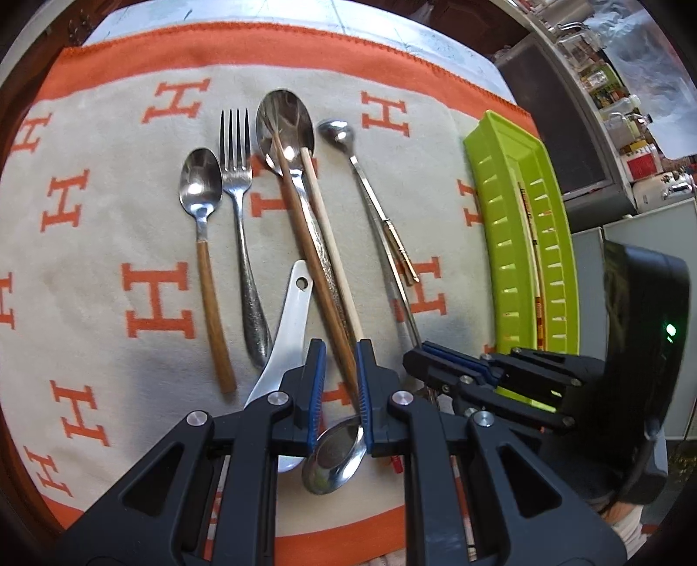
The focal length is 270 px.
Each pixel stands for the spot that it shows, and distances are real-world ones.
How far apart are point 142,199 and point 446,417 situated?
0.610ft

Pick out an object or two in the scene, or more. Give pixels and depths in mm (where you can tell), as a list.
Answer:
- wood-handled spoon (205, 244): 132 mm
- large steel spoon (285, 126): 144 mm
- white ceramic spoon (283, 331): 143 mm
- orange-and-cream cloth (109, 183)
- small spoon (349, 144): 175 mm
- steel spoon bowl (333, 457): 129 mm

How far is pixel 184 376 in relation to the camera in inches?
4.84

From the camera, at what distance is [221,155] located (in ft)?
0.465

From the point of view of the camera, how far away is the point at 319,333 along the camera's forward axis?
6.03 inches

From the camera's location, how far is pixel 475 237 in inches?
8.11

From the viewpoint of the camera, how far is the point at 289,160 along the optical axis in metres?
0.152

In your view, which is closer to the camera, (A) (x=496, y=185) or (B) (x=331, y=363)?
(B) (x=331, y=363)

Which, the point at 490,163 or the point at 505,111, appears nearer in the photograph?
the point at 490,163

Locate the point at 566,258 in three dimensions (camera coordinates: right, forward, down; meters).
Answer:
(0.238, 0.210, -0.016)

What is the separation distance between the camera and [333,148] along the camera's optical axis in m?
0.171

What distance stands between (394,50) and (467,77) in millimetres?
130

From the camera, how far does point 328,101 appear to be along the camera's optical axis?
0.176 m

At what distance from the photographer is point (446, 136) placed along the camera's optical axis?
0.214 m

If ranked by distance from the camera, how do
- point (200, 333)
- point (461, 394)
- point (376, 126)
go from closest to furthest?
point (461, 394) → point (200, 333) → point (376, 126)

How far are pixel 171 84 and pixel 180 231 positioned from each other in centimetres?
12.7

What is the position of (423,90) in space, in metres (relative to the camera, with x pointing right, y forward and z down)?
(0.082, 0.215, -0.185)

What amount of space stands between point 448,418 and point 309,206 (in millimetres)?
134
